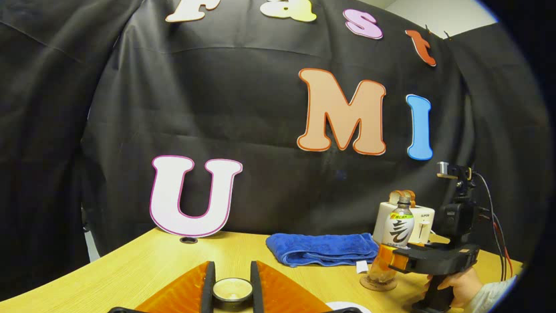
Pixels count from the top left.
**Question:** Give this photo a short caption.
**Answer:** Robot gripper workspace with colorful letters

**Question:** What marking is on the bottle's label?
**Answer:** The label has a large dark character written on it.

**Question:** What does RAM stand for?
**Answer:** Random access memory

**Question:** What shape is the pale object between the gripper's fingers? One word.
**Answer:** Round

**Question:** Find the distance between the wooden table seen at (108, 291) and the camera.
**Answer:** around 19.1 cm

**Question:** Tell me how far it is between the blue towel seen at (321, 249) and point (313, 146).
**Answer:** around 36.0 cm

